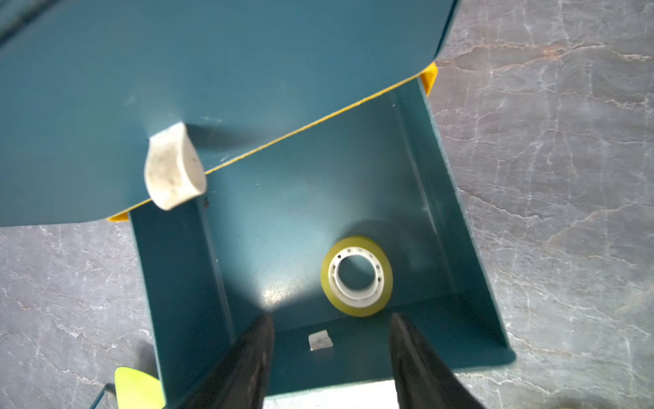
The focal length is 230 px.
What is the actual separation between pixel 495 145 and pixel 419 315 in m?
0.115

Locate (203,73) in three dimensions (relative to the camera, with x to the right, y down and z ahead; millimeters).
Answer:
(-33, -32, 61)

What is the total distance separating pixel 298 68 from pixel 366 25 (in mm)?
22

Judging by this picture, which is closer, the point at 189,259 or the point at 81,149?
the point at 81,149

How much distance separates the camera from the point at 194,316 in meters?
0.160

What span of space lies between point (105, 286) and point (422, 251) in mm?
298

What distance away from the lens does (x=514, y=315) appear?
146 mm

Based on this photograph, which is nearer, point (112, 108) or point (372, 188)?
point (112, 108)

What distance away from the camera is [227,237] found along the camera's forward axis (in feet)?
0.630

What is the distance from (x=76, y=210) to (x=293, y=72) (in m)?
0.120

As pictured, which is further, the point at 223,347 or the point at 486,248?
the point at 223,347

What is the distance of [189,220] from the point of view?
182mm

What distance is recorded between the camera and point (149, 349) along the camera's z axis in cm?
21.2

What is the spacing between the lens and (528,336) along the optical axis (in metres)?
0.143

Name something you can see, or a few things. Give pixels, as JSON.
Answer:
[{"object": "pulled-out teal bottom drawer", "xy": [464, 247]}, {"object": "small yellow-green transparent tape roll", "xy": [380, 288]}]

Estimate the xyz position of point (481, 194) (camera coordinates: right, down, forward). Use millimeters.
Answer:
(102, -3, 153)

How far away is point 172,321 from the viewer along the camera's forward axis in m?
0.143

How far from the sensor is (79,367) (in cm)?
23.1
